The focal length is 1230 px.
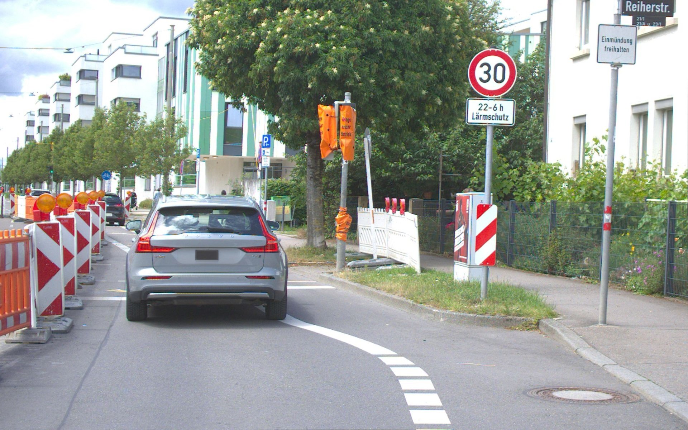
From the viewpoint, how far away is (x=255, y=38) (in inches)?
959

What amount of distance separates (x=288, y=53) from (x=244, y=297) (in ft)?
37.7

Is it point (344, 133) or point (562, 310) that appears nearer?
point (562, 310)

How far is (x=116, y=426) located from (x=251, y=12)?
17.5 meters

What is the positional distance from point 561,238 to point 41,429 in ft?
47.5

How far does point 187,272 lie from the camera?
13.1 metres

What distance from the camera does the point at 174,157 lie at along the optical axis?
61.0 metres

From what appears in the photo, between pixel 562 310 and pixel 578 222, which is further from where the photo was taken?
pixel 578 222

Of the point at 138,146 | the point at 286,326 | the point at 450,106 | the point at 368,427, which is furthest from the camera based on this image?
the point at 138,146

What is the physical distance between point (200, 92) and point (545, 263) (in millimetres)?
53872

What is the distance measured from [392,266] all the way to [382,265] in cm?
19

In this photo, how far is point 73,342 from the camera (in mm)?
12327

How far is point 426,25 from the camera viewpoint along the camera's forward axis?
976 inches

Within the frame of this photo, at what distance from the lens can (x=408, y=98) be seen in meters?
24.6

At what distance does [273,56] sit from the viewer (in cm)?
2389

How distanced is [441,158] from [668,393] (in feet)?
88.8

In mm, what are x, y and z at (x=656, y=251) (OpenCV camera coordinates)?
(5340, 687, 20820)

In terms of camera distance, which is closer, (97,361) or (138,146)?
(97,361)

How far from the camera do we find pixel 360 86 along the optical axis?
2385cm

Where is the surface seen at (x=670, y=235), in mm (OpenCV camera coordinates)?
(5335, 404, 19947)

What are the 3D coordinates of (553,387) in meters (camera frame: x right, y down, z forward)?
(1.69, 1.40, 9.80)

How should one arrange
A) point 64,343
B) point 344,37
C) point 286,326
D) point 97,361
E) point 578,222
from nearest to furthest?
point 97,361 < point 64,343 < point 286,326 < point 578,222 < point 344,37

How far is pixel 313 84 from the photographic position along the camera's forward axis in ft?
79.8
